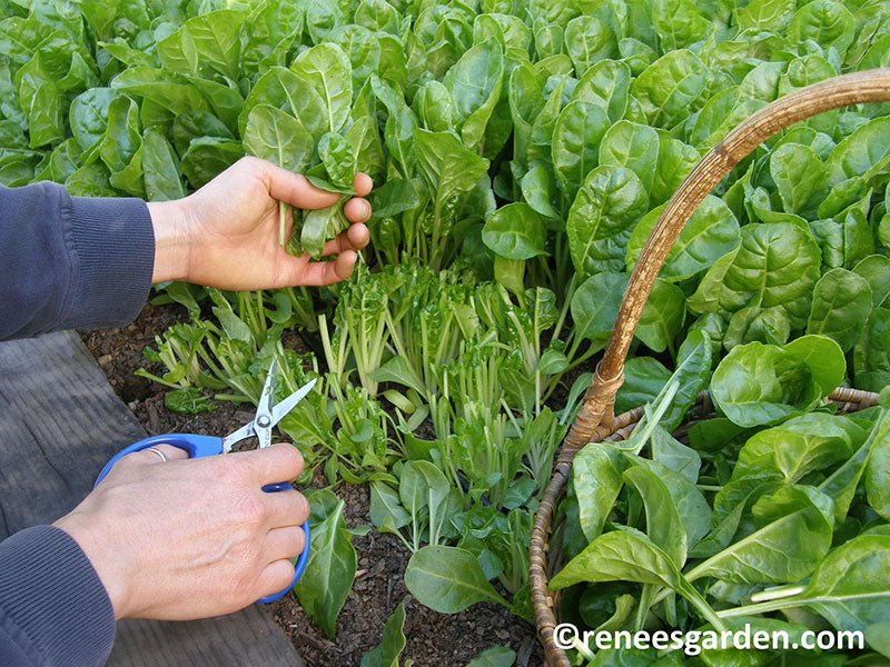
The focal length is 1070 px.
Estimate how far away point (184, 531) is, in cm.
49.3
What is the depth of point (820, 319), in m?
0.577
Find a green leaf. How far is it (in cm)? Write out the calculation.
Pixel: (327, 566)
Endpoints: (325, 634), (332, 493)
Size in the image = √((332 − 325)² + (634 − 493)²) = 141 px
Actual size ≈ 7.2 cm
Depth = focal length × actual size ÷ size in the image = 1070 × 7.2 ÷ 141 = 54.6 cm
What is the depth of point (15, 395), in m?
0.643
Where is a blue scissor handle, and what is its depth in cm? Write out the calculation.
Pixel: (200, 451)
Endpoints: (147, 438), (307, 558)
Size in the image = √((307 − 147)² + (558 − 438)²) = 200 px
Actual size ≈ 10.5 cm
Depth = focal length × actual size ÷ size in the image = 1070 × 10.5 ÷ 200 = 56.2 cm
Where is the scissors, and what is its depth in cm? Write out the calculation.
Pixel: (227, 444)
Endpoints: (165, 435), (307, 521)
Size in the image = √((307 − 165)² + (521 − 435)²) = 166 px
Actual size ≈ 8.8 cm
Depth = focal length × actual size ÷ size in the image = 1070 × 8.8 ÷ 166 = 56.7 cm
